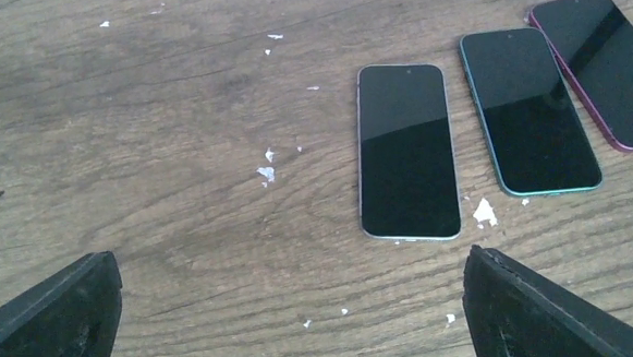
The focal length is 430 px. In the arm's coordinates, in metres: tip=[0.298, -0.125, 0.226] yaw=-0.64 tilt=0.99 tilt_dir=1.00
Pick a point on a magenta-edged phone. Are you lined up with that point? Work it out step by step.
Magenta-edged phone: at (587, 32)
Going straight down, the gripper lands at: (330, 345)
Gap right in the image: about 0.235 m
Gap up in the image: about 0.231 m
Image right, in the arm's axes = (cos(yaw), sin(yaw)) = (cos(-0.64), sin(-0.64)) = (0.802, -0.597)
Image up, in the arm's axes = (-sin(yaw), cos(yaw)) = (0.597, 0.802)
Move = gap right * image right + gap up * image up = 0.235 * (0.802, -0.597) + 0.231 * (0.597, 0.802) = (0.326, 0.045) m
Target = tip + move = (0.298, -0.125) + (0.326, 0.045) = (0.624, -0.080) m
Length of the move = sqrt(0.326^2 + 0.045^2) = 0.329 m
Lined up (within 0.02 m)? 0.329 >= 0.02, so no
